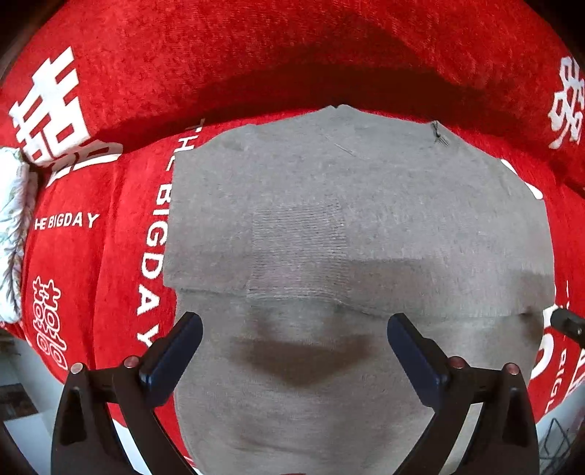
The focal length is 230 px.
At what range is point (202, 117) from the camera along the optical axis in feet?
0.836

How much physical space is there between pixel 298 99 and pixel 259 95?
4.8 centimetres

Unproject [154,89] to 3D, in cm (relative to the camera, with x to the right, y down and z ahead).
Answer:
(-16.9, -19.3, 18.4)

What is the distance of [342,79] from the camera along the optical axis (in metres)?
0.191

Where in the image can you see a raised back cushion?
[293, 44]

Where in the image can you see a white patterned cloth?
(11, 227)

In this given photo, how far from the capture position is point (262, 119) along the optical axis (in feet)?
0.828

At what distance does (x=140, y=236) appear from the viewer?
0.220 meters

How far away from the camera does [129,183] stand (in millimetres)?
259

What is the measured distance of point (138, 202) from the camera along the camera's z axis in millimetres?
238

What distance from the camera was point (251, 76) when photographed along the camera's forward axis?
191 mm

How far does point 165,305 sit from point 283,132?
8.49 inches

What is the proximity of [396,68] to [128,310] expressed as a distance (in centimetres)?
38.9

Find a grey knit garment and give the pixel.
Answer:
(358, 219)

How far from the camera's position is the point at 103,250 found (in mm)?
240

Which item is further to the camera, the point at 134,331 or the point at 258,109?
the point at 258,109

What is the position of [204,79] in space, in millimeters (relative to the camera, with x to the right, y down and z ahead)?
(-100, -189, 186)

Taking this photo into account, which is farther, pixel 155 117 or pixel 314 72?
pixel 155 117

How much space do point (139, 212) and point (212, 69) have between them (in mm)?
190
